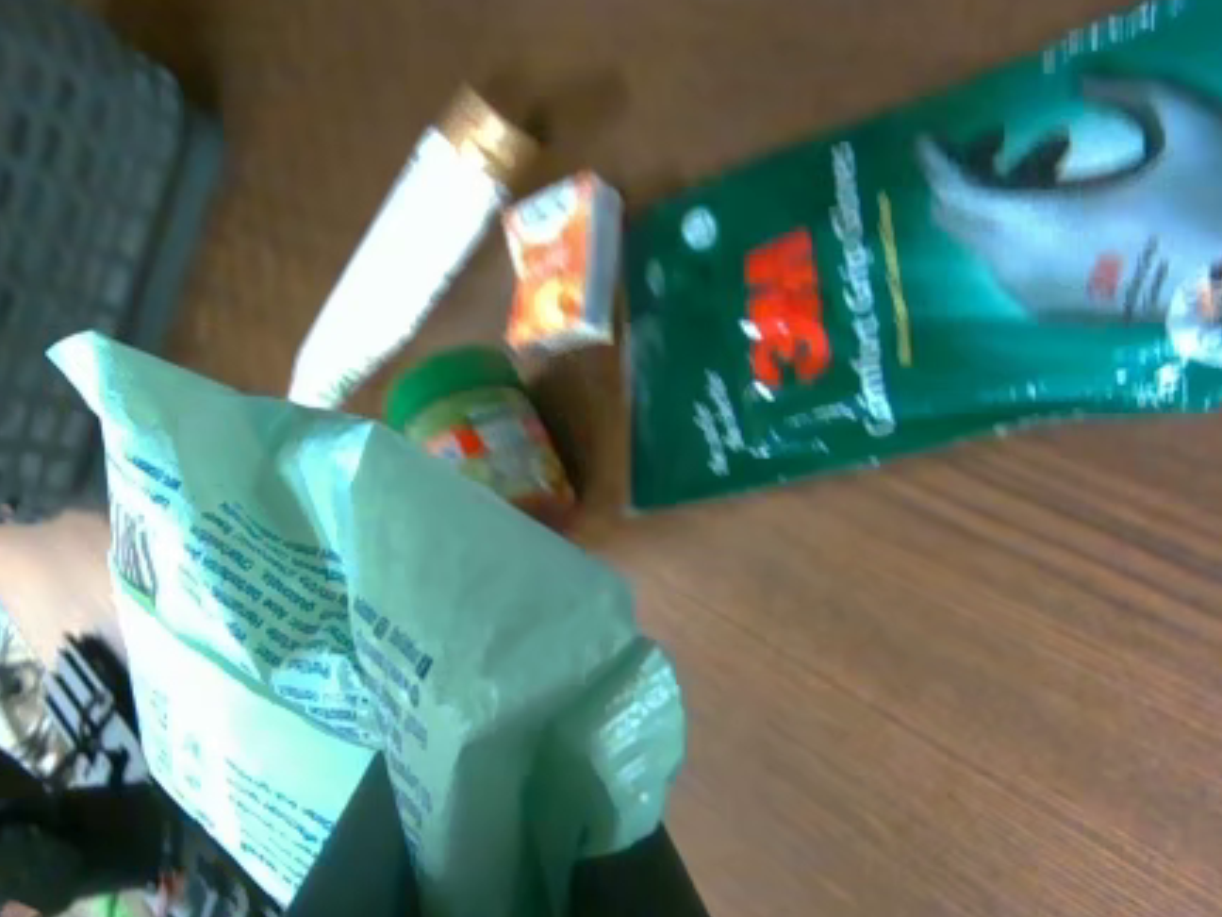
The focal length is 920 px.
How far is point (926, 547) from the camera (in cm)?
32.0
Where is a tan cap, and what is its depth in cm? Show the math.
Location: (485, 140)
Endpoints: (449, 108), (522, 166)
Size in the image = sqrt((522 - 449)**2 + (166 - 108)**2) = 93 px
True size ~ 4.6 cm
Distance from the camera = focal length * true size / size in the image = 920 * 4.6 / 93 = 45.5 cm
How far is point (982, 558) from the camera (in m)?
0.308
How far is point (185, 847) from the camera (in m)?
0.521
